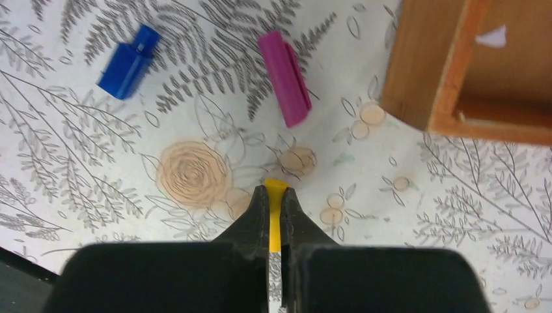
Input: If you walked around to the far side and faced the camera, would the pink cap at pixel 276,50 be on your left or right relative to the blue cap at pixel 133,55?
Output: left
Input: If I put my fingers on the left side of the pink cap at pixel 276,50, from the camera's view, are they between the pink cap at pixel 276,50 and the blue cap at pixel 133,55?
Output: yes
